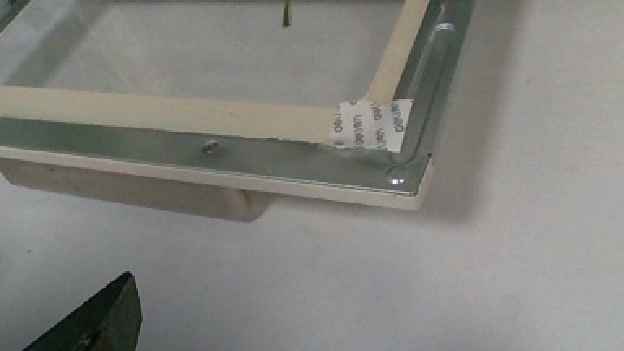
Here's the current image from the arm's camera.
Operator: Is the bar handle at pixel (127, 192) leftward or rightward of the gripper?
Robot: left
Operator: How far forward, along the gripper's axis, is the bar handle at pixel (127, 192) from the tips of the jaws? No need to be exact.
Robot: 17 cm
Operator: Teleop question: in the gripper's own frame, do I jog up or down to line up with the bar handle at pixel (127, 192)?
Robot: down
